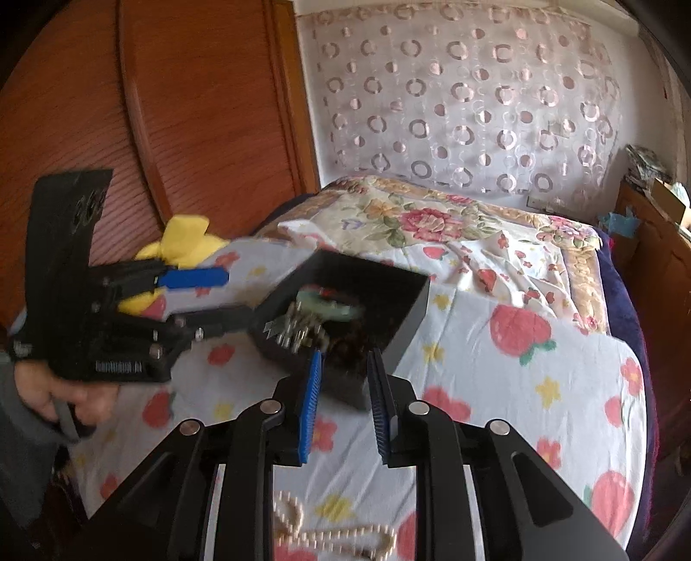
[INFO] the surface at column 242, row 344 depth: 274 mm.
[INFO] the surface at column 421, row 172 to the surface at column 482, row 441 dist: 2070 mm.
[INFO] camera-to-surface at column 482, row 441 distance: 63 mm.
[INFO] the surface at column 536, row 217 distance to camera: 936 mm.
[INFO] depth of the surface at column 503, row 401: 186 mm.
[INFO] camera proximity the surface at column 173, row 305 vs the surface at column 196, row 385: The surface at column 196, row 385.
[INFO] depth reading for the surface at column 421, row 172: 1823 mm.
